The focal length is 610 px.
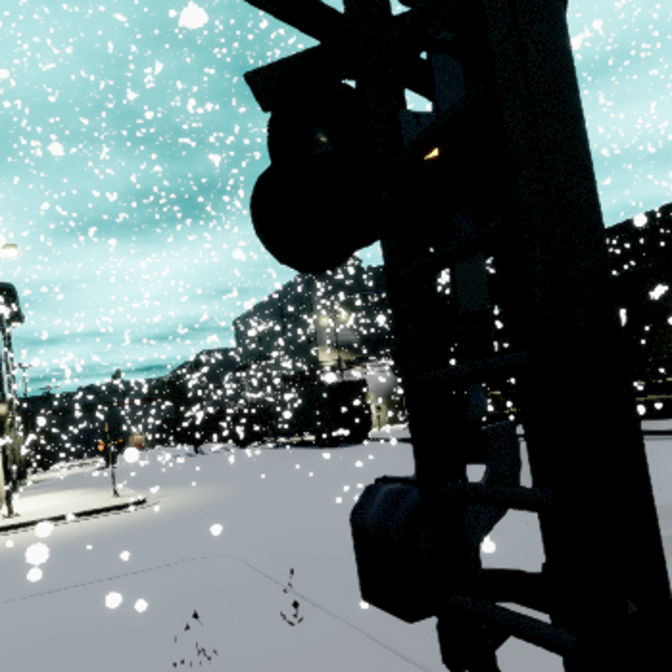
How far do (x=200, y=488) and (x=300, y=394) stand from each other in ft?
57.8

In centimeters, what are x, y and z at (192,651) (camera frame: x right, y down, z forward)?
(-146, 320, 596)

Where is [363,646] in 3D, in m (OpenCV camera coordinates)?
(0.24, 2.89, 5.56)

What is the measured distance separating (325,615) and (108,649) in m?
2.37

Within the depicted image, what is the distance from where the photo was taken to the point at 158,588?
8.62 metres

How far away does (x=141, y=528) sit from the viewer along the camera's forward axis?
53.2 feet

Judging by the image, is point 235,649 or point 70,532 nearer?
point 235,649

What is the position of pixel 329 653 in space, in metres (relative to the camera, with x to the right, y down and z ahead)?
(-0.08, 2.94, 5.51)

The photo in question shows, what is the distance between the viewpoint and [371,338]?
57.6m

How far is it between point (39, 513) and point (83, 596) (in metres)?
14.5

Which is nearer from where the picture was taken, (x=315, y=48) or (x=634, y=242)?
(x=315, y=48)

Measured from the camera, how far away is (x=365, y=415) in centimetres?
3942

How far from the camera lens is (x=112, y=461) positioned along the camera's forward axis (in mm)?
23145

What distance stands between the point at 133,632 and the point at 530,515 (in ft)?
24.8

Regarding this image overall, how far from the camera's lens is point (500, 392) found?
33.0 m

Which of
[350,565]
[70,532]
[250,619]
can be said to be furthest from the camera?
[70,532]

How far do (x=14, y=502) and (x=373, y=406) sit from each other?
1346 inches

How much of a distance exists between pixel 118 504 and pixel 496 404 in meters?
20.2

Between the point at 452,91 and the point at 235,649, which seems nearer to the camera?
the point at 452,91

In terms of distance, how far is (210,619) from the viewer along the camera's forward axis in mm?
6937

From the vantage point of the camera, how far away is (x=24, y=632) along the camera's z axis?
7.33 m

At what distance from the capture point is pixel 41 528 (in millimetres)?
3682

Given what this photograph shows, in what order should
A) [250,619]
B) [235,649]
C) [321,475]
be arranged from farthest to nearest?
[321,475]
[250,619]
[235,649]
